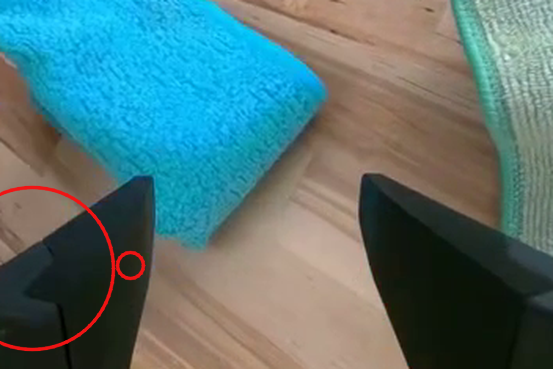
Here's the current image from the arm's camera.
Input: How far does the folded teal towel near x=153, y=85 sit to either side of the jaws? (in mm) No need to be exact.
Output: left 34
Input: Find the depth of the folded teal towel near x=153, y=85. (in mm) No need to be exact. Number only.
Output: 191
